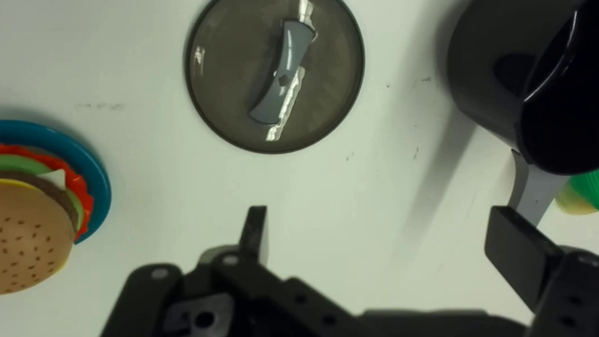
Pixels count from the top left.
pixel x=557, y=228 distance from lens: 38.6 cm
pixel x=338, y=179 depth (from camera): 30.5 cm
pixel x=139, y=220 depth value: 28.6 cm
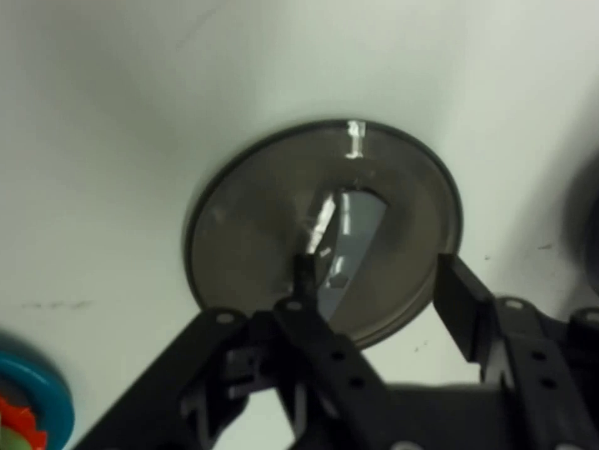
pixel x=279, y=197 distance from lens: 16.7 cm
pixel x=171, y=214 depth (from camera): 16.7 cm
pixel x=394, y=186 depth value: 17.4 cm
